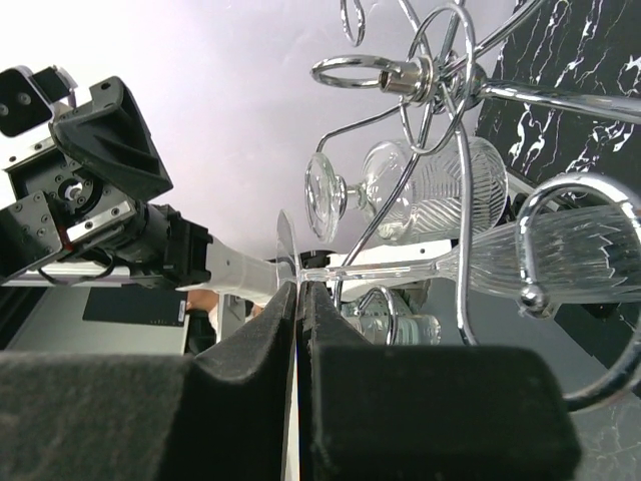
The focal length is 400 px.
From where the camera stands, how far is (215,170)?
680 millimetres

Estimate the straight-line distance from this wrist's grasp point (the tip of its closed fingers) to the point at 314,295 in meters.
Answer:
0.025

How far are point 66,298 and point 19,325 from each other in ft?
1.357

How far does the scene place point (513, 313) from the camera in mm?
566

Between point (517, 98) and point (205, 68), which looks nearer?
point (517, 98)

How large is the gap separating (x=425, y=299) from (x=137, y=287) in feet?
2.036

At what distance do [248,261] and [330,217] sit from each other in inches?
12.12

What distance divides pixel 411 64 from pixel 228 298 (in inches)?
34.92

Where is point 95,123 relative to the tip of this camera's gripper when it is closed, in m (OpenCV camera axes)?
(-0.122, -0.086, 0.075)

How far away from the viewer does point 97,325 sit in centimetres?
320.6

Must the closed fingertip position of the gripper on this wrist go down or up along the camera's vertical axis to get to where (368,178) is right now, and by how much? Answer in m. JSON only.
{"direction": "up", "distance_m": 0.058}

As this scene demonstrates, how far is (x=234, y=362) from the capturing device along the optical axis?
7.3cm

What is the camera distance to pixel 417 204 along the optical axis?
0.236 metres

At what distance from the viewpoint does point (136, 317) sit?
0.843m

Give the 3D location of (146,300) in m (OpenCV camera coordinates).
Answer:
(-0.382, 0.122, 0.858)

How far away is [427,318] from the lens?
794 mm

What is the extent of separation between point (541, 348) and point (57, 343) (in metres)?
3.449

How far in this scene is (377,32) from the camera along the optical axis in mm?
602

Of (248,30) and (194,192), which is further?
(194,192)

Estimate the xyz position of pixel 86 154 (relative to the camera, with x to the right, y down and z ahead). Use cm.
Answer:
(-11.8, -4.5, 19.7)

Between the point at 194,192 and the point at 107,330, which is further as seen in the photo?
the point at 107,330

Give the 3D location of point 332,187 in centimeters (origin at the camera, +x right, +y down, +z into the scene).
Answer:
(0.6, -3.2, 22.6)

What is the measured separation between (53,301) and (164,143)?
11.296 ft

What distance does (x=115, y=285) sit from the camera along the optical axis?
0.716 metres

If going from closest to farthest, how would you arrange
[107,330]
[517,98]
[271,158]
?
[517,98], [271,158], [107,330]

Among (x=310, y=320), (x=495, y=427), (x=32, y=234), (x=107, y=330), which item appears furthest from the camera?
(x=107, y=330)

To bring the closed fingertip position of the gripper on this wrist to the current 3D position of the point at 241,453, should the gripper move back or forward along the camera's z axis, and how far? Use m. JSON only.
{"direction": "back", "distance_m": 0.092}
